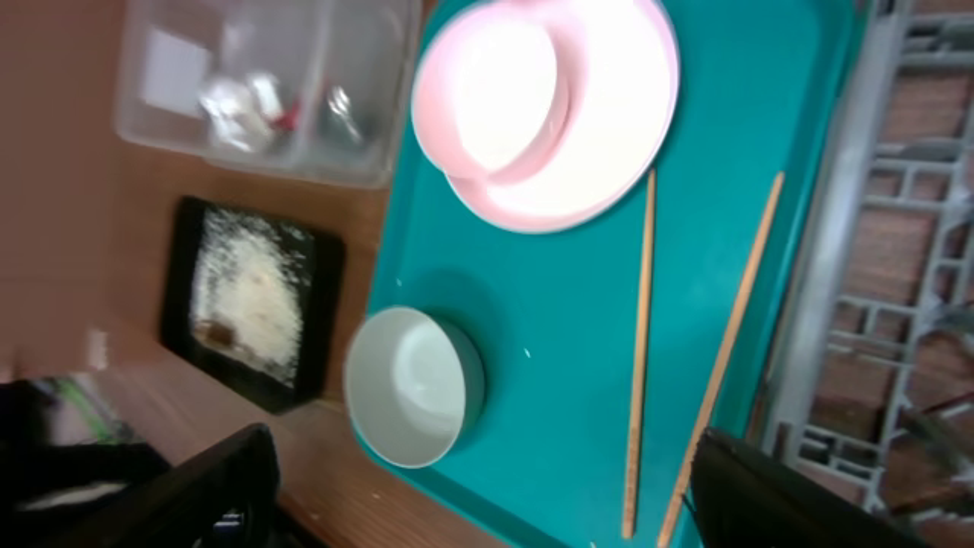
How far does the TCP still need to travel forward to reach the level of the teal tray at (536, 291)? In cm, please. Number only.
25.5

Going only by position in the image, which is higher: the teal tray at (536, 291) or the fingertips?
the teal tray at (536, 291)

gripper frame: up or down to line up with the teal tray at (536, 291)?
down

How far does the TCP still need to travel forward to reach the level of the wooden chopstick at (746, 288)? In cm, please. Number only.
18.8

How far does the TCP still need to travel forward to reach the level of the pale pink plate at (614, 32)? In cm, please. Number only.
29.7

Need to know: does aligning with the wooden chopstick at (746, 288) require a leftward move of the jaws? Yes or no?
no

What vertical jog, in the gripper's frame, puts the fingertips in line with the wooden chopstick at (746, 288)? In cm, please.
down: 5.8

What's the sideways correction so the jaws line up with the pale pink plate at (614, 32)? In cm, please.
right: 8.6

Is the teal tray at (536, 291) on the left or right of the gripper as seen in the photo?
right

